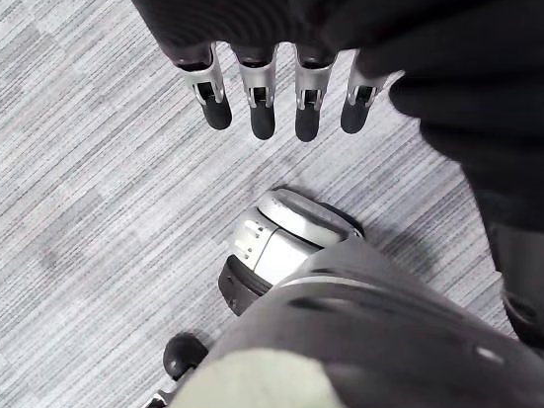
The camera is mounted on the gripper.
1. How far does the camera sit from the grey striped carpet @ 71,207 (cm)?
around 57.7 centimetres
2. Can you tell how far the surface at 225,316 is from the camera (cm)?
around 54.6 centimetres
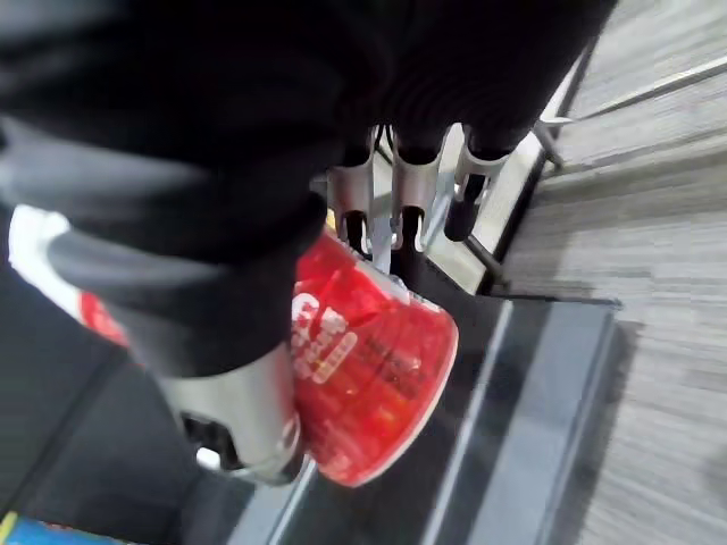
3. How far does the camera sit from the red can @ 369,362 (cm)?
around 9.4 centimetres
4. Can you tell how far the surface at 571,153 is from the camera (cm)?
around 96.5 centimetres
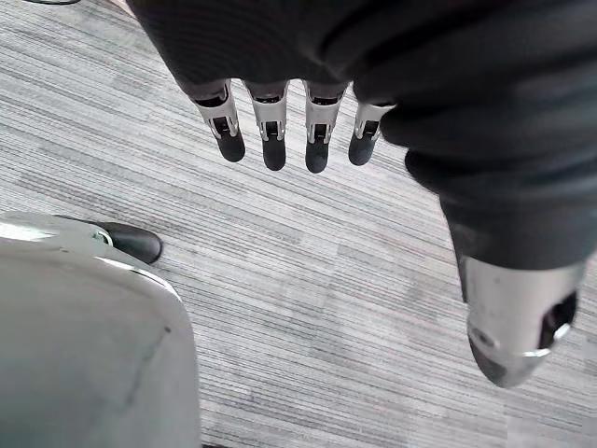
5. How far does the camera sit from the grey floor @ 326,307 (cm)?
around 57.0 centimetres
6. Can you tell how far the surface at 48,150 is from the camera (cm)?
around 49.0 centimetres
